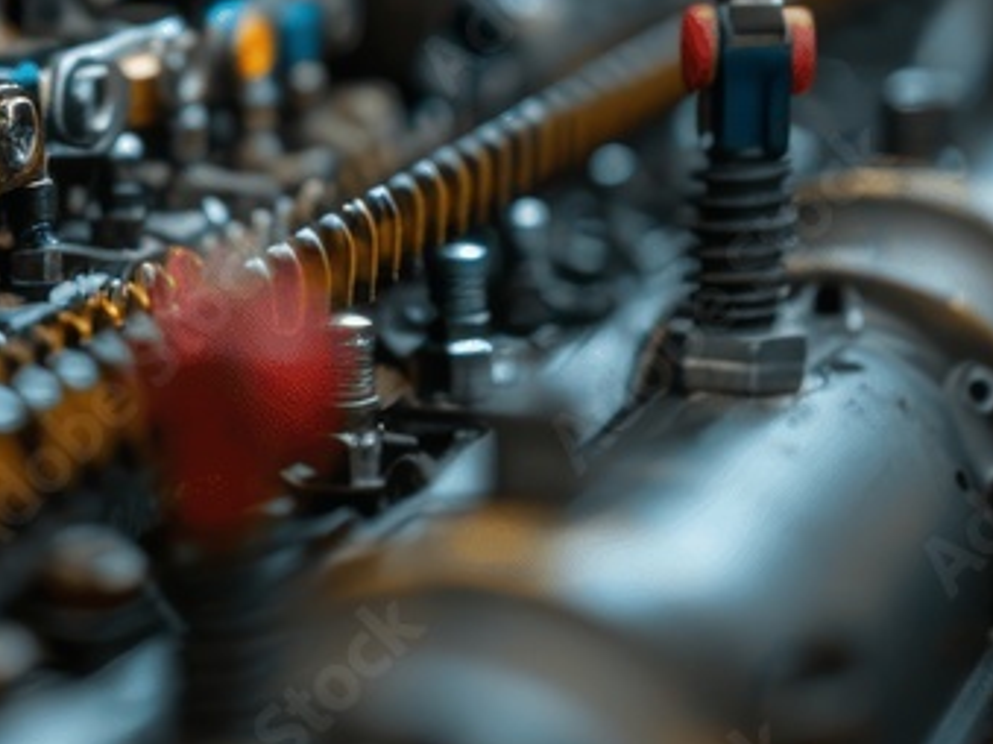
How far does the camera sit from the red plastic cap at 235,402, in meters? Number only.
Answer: 0.514
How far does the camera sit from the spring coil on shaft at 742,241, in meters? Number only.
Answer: 0.632
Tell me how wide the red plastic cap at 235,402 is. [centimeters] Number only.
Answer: 2.5
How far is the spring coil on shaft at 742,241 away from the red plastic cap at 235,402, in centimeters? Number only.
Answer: 14.8
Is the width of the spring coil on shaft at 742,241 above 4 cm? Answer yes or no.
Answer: No.
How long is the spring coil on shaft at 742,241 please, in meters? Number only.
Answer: 0.028
